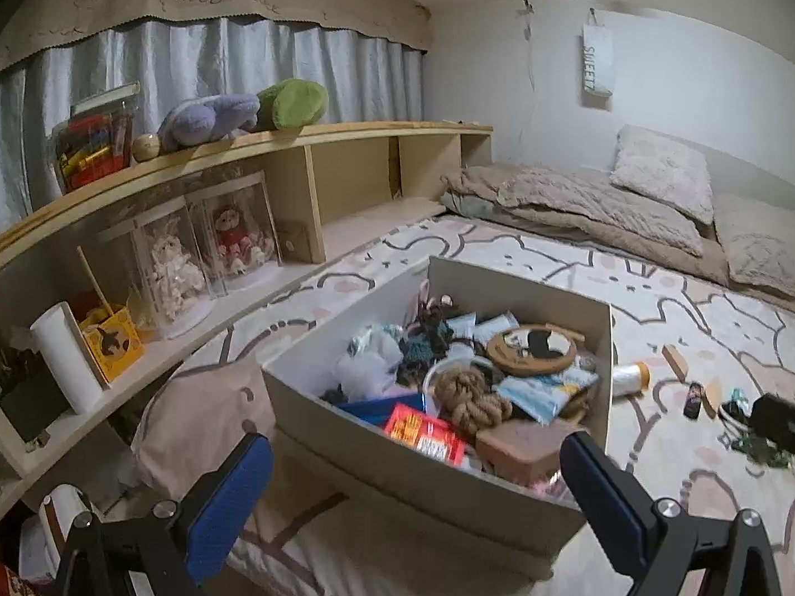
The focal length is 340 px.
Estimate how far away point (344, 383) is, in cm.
30.2
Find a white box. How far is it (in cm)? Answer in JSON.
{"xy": [511, 527], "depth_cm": 19.3}
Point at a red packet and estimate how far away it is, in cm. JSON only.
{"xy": [431, 436], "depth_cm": 26.5}
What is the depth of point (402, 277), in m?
0.43
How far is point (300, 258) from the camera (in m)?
0.69
